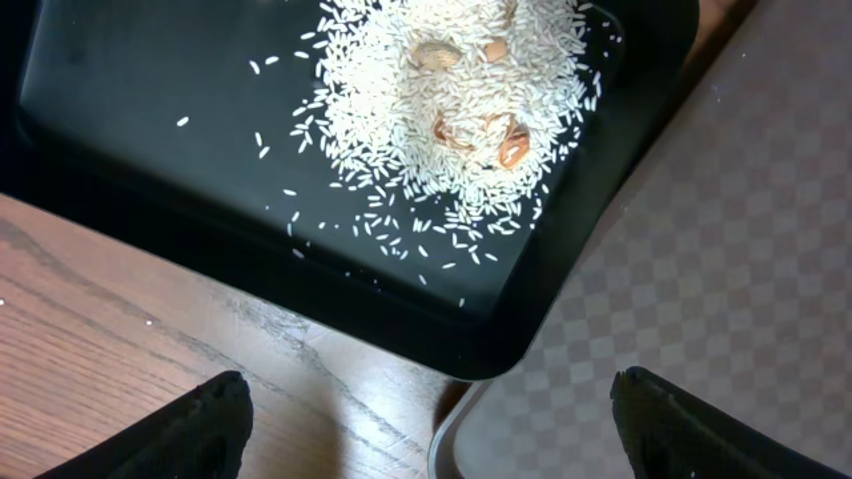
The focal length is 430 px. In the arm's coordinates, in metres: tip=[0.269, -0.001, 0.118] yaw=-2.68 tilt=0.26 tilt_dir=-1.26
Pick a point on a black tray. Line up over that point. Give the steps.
Black tray: at (135, 79)
Where the gripper would land: (417, 259)
Gap right in the image ≈ -0.131 m
Gap up in the image ≈ 0.085 m
Image right, in the arm's axes = (cos(yaw), sin(yaw)) = (cos(-2.68), sin(-2.68)) = (-0.895, -0.445)
Image up, in the arm's axes = (-sin(yaw), cos(yaw)) = (0.445, -0.895)
Move = gap right × image right + gap up × image up = -0.131 × (-0.895, -0.445) + 0.085 × (0.445, -0.895) = (0.155, -0.018) m
Goal = tip + move = (0.269, -0.001) + (0.155, -0.018) = (0.424, -0.019) m
Distance to move = √(0.155² + (-0.018)²) = 0.156 m
Lined up before moving (within 0.02 m)? 0.156 ≥ 0.02, so no
